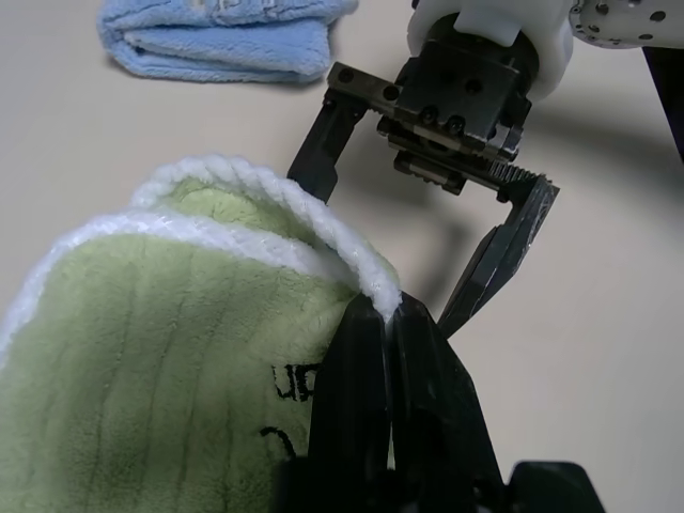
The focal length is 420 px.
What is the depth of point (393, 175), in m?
0.252
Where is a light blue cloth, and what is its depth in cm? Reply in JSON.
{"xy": [182, 40], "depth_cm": 26.2}
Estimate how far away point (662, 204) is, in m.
0.249
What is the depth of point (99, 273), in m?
0.113
